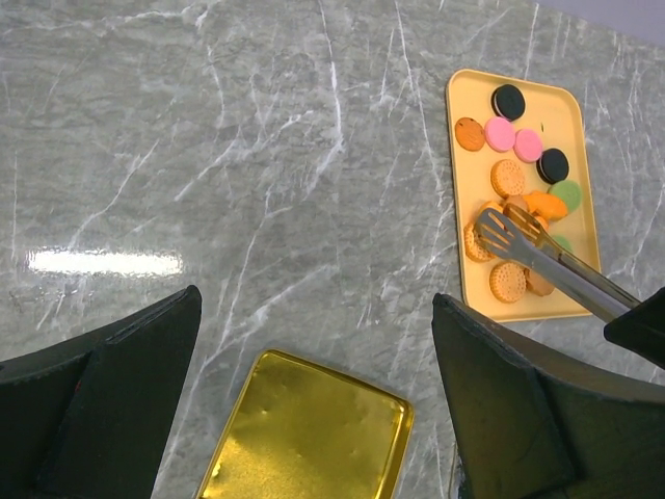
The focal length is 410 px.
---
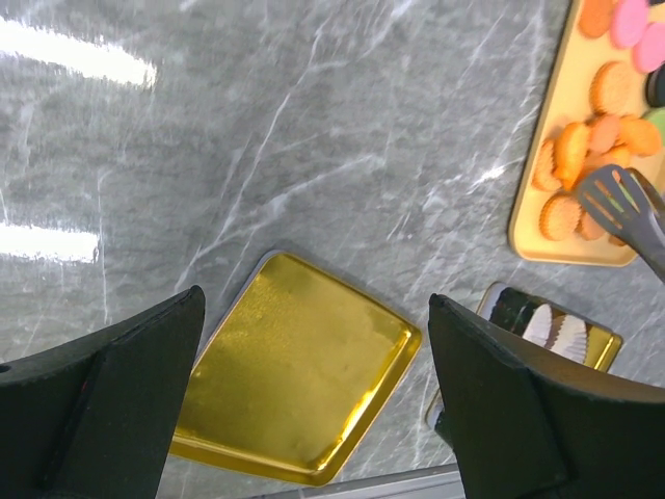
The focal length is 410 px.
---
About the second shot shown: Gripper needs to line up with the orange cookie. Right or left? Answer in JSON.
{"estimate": "right"}
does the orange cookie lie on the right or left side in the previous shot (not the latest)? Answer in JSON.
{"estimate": "right"}
